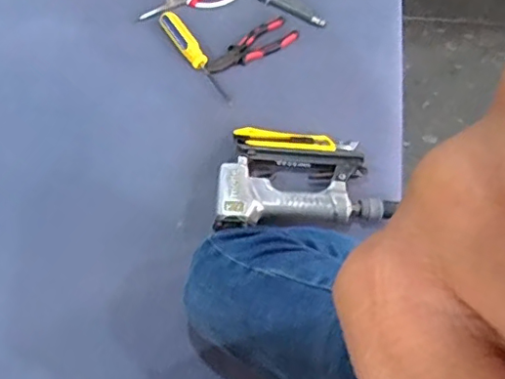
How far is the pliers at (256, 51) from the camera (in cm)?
88.6
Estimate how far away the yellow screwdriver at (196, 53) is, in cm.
87.3
